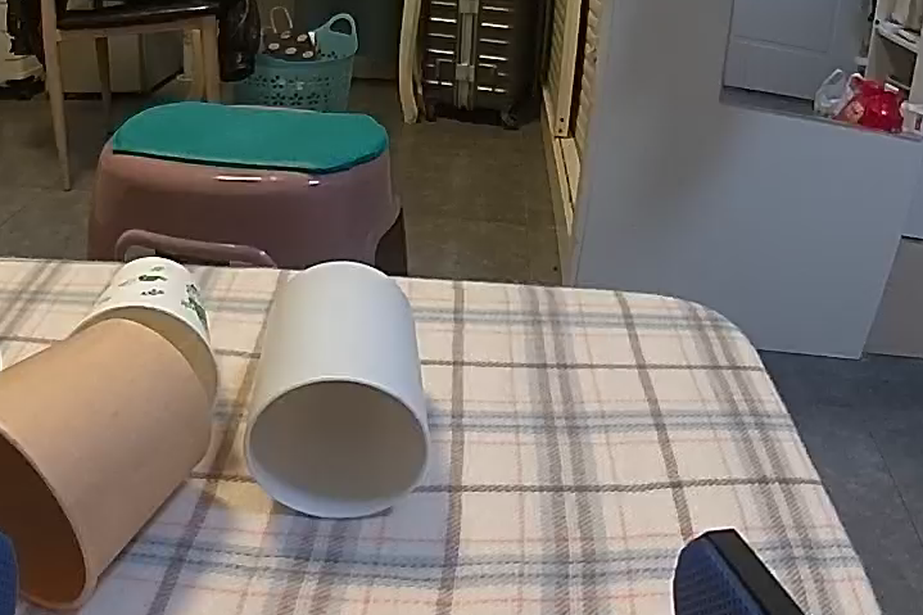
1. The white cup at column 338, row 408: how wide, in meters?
0.065 meters
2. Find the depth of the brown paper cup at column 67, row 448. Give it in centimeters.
24.6 centimeters
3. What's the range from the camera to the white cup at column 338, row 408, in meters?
0.294 meters
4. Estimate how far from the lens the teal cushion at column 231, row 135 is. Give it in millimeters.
865 millimeters
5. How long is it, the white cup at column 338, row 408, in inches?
4.5 inches
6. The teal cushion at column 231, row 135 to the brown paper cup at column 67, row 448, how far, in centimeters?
66.2 centimeters
